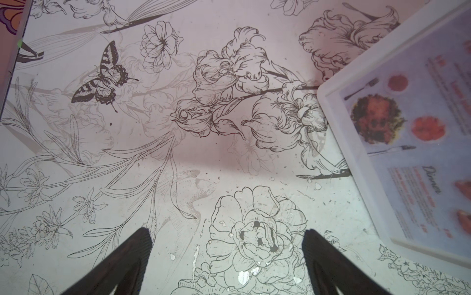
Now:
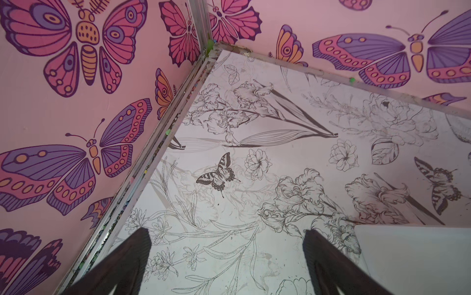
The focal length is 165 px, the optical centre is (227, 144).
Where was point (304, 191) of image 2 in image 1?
[237, 65]
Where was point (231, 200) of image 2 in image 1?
[129, 112]
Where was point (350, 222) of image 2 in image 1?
[309, 89]
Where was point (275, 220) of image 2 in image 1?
[198, 121]
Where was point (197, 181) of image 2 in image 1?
[73, 100]
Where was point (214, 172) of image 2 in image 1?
[96, 78]
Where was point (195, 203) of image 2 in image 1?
[77, 133]
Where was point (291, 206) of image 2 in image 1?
[220, 94]
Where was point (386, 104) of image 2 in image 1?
out of view
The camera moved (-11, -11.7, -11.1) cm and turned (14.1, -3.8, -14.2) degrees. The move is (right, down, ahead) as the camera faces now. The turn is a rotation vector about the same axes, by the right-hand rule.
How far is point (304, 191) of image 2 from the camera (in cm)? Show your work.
Match in image 1: (237, 65)
Lens distortion: small, but non-square pixels can throw off triangulation
Estimated depth ≈ 32.2 cm
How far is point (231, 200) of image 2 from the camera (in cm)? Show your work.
Match in image 1: (129, 112)
Lens distortion: small
Without the rotation = (129, 112) rotated by (-14.1, 3.8, 14.2) degrees = (151, 133)
Parallax in x = 151 - 231 = -80 px
Pixels from centre = 151 - 227 = -76 px
Depth = (focal length * move right - pixels from centre * move ahead) / parallax = (165 * (-11) - (-76) * (-11.1)) / (-80) = (-1815 - 843.6) / (-80) = -2658.6 / (-80) = 33.2 cm
